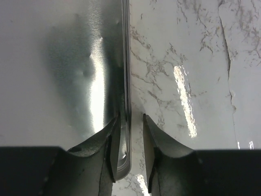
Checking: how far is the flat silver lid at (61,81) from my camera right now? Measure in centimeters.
14.0 centimeters
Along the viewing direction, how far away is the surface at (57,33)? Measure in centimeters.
12.7 centimeters
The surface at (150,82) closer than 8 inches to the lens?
yes
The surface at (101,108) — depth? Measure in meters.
0.149 meters
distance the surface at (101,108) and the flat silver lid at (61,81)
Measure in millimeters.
42 millimeters
